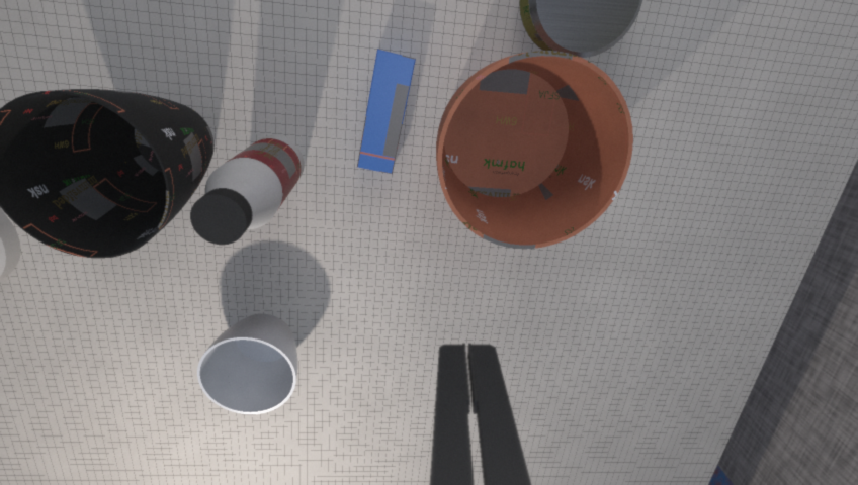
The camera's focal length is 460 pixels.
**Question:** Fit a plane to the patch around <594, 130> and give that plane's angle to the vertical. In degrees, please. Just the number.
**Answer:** 8

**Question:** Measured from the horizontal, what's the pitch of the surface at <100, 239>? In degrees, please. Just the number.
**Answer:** 87

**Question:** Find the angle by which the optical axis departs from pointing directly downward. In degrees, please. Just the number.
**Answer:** 23

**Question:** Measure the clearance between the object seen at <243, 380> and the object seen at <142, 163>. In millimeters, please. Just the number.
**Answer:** 116

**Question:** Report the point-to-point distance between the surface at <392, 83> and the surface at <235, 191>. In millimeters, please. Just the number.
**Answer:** 151

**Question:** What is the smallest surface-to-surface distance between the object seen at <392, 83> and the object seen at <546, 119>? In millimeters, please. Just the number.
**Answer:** 29

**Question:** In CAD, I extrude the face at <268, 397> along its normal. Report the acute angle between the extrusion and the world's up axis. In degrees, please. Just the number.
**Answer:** 82

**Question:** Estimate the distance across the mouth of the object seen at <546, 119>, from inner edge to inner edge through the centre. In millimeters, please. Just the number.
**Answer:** 130

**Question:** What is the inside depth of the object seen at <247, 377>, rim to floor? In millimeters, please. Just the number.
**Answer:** 57

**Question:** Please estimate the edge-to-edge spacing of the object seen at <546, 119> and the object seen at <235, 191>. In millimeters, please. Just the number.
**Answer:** 106

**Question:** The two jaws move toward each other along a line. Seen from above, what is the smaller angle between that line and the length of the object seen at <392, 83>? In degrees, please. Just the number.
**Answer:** 77

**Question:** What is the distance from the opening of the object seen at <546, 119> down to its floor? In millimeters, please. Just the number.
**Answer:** 85

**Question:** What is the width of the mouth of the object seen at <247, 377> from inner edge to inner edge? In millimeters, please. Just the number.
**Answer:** 79

